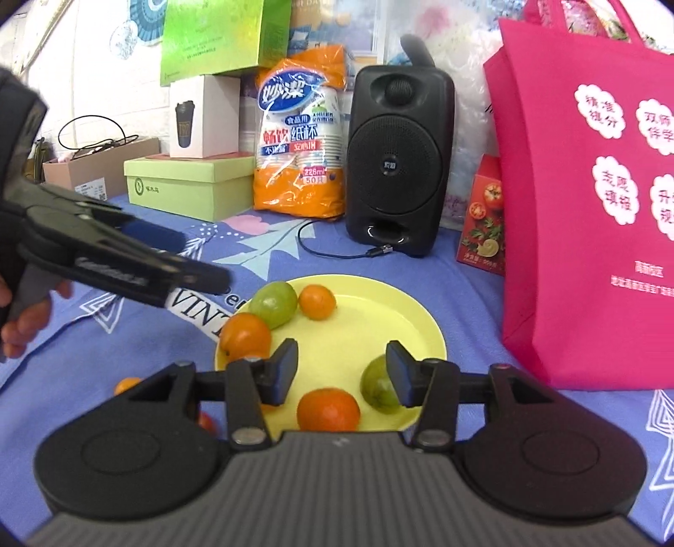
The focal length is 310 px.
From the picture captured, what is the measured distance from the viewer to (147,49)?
1.756 feet

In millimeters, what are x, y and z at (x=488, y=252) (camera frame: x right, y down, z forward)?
(178, -21, 344)

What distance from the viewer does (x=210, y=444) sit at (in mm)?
50

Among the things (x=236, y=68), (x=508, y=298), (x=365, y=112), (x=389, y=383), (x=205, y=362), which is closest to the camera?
(x=389, y=383)

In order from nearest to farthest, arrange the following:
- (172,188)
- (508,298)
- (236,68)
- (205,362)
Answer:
(205,362), (508,298), (236,68), (172,188)

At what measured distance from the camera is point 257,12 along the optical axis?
33.8cm

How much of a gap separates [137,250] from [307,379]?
0.15 meters

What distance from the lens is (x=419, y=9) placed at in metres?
0.33

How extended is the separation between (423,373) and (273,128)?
437mm

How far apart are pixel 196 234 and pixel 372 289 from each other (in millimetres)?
265

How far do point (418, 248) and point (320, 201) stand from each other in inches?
6.28

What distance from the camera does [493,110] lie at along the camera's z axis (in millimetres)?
318

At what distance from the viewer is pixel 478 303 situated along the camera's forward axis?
0.984 ft

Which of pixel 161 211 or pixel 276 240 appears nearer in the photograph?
pixel 276 240

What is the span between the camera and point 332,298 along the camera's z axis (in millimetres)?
284

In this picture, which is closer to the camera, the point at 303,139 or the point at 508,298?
the point at 508,298

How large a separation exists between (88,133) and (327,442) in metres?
1.28

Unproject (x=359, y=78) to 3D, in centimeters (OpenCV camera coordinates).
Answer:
(2.4, -22.8, 32.3)

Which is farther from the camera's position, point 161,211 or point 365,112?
point 161,211

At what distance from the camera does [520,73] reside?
0.777ft

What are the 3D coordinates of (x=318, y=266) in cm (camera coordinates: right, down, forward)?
(-2.4, -0.4, 36.2)

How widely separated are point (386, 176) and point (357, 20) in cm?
28.1

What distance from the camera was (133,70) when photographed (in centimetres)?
58.1
